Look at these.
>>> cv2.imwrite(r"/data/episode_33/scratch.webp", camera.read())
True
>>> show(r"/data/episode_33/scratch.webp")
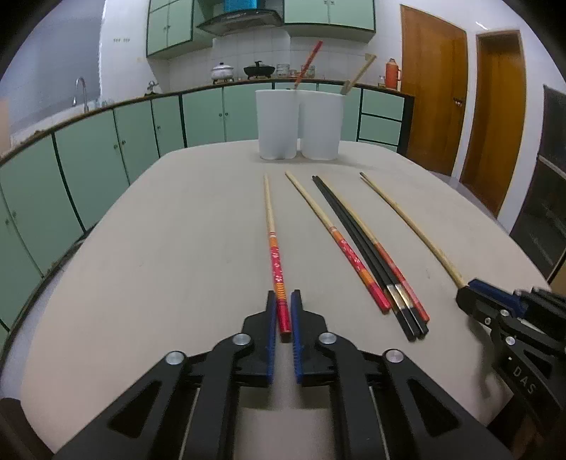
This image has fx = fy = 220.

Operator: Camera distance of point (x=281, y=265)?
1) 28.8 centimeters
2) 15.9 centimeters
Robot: 2) 15.9 centimeters
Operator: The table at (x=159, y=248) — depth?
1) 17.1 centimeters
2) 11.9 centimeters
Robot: 1) 17.1 centimeters
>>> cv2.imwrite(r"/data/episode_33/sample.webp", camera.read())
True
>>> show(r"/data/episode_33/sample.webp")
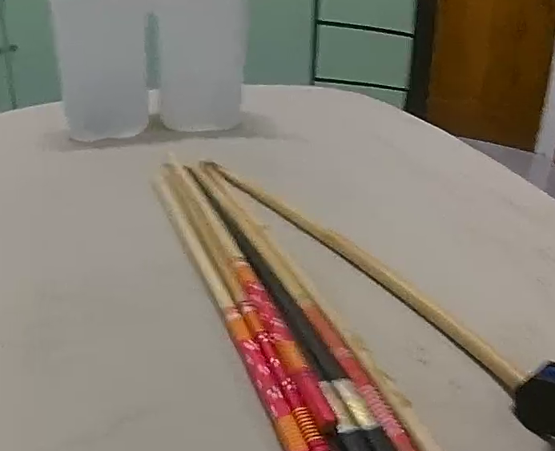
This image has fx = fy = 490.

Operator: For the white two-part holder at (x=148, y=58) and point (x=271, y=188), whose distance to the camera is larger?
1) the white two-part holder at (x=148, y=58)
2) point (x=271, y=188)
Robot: 1) the white two-part holder at (x=148, y=58)
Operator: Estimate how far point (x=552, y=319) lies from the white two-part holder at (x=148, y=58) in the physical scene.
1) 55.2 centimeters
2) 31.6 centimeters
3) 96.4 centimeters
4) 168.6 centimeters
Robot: 2) 31.6 centimeters
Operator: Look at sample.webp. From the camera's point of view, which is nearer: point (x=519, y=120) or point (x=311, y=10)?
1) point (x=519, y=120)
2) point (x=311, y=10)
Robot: 2) point (x=311, y=10)
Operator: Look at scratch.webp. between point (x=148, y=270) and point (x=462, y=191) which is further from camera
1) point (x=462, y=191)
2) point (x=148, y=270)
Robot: 1) point (x=462, y=191)
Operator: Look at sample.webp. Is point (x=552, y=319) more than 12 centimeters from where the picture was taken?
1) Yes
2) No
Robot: 1) Yes
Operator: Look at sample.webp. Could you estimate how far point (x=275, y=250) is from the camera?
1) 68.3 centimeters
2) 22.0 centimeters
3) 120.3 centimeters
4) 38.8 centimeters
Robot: 2) 22.0 centimeters
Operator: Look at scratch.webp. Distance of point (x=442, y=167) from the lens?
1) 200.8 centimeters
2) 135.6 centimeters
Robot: 1) 200.8 centimeters
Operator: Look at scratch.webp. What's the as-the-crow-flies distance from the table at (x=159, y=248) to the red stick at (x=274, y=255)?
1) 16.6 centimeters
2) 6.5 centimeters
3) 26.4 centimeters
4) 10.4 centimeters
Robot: 4) 10.4 centimeters
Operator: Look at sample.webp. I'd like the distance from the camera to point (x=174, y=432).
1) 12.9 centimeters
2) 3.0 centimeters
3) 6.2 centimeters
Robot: 1) 12.9 centimeters
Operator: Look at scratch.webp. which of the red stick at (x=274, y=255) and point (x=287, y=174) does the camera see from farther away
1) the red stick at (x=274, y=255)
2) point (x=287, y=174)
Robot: 2) point (x=287, y=174)
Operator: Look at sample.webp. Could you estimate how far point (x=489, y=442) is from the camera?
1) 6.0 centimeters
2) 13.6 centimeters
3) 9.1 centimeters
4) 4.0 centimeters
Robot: 2) 13.6 centimeters
